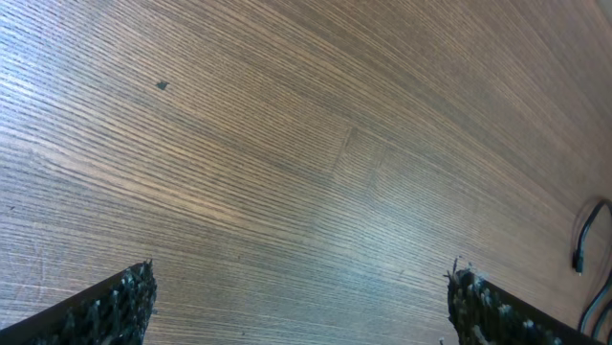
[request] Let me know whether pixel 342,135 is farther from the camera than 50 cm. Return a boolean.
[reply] False
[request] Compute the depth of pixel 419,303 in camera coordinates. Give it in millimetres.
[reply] Depth: 283 mm.
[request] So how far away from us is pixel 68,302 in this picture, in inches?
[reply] It's about 2.6 in away.
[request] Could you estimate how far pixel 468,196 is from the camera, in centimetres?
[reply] 29.8 cm or so.
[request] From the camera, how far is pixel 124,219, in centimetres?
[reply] Looks like 17.2 cm.
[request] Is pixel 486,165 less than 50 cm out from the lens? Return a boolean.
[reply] True
